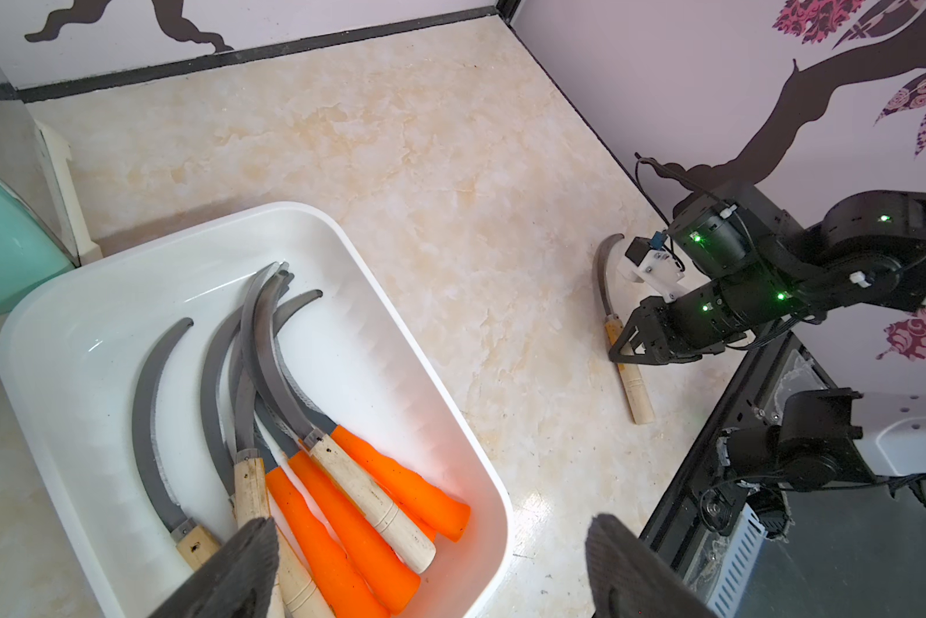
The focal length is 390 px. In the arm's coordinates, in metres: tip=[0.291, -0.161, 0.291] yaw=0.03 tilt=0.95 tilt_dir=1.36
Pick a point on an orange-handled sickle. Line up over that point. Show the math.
Orange-handled sickle: pixel (363, 616)
Spot straight below the gripper: (325, 523)
Offset right in the image ≈ 0.034 m
Offset up in the image ≈ -0.060 m
Image right, in the arm's axes = (cos(yaw), sin(yaw)) = (cos(0.03), sin(0.03)) = (1.000, 0.030)
Image up, in the arm's axes = (-sin(yaw), cos(yaw)) = (-0.030, 1.000)
Move = offset right * image right + offset up * image up = 0.034 * (1.000, 0.030) + (-0.060) * (-0.030, 1.000) = (0.036, -0.059) m
Target = tip + move = (0.291, -0.161) + (0.036, -0.059) = (0.327, -0.220) m
Length of the move = sqrt(0.036^2 + (-0.059)^2) = 0.069 m
Lined up already (within 0.02 m)? 0.069 >= 0.02, so no
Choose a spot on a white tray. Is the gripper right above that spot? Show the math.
White tray: pixel (80, 332)
Spot straight below the gripper: (325, 523)
Offset right in the image ≈ -0.196 m
Offset up in the image ≈ 0.122 m
Image right, in the arm's axes = (cos(yaw), sin(yaw)) = (cos(0.03), sin(0.03)) = (1.000, 0.030)
Image up, in the arm's axes = (-sin(yaw), cos(yaw)) = (-0.030, 1.000)
Move = offset right * image right + offset up * image up = -0.196 * (1.000, 0.030) + 0.122 * (-0.030, 1.000) = (-0.200, 0.116) m
Target = tip + move = (0.291, -0.161) + (-0.200, 0.116) = (0.091, -0.045) m
Length of the move = sqrt((-0.200)^2 + 0.116^2) = 0.231 m
Lined up (within 0.02 m)? 0.231 >= 0.02, so no
